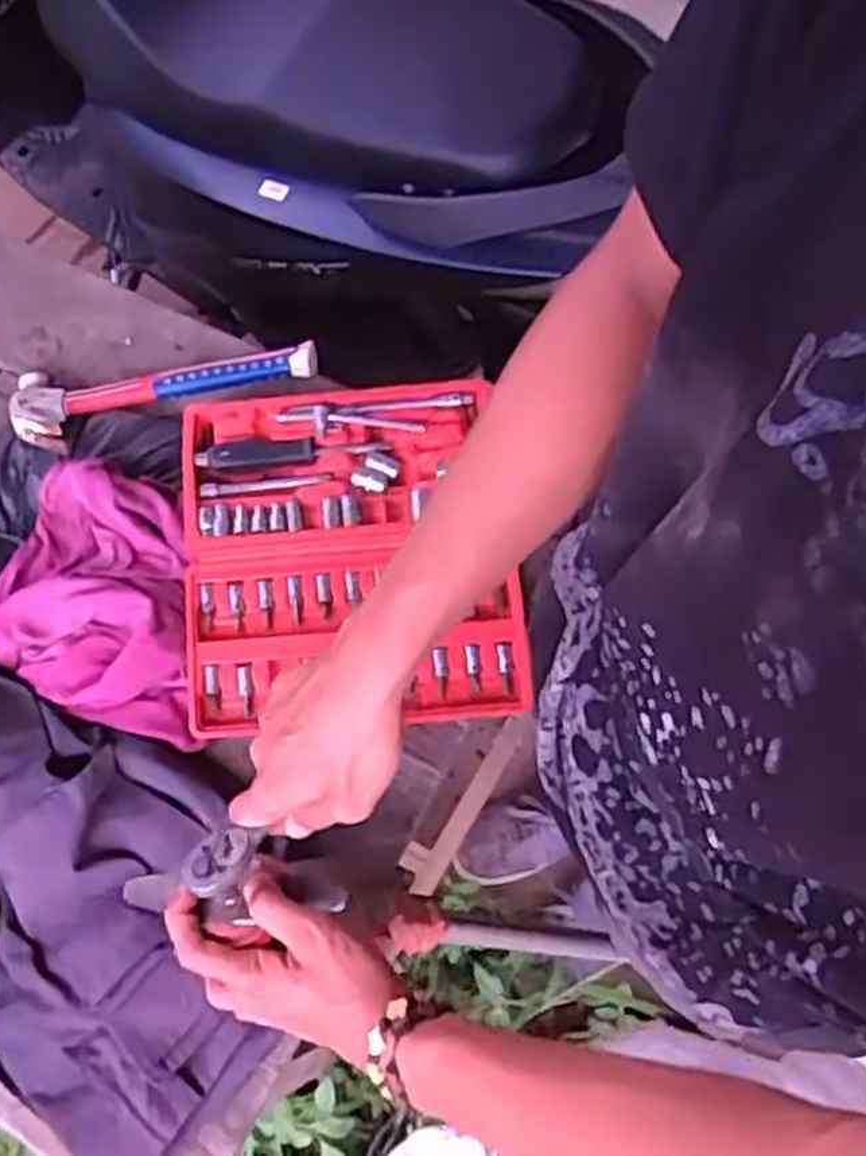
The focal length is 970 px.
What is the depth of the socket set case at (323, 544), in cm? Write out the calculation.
Edge pixels: (409, 383), (409, 723)
Real span ≈ 24.9 cm
Span in the image = 723 - 383 = 340 px
Distance from the camera = focal length * real span / span in the image = 970 * 24.9 / 340 = 71.0 cm
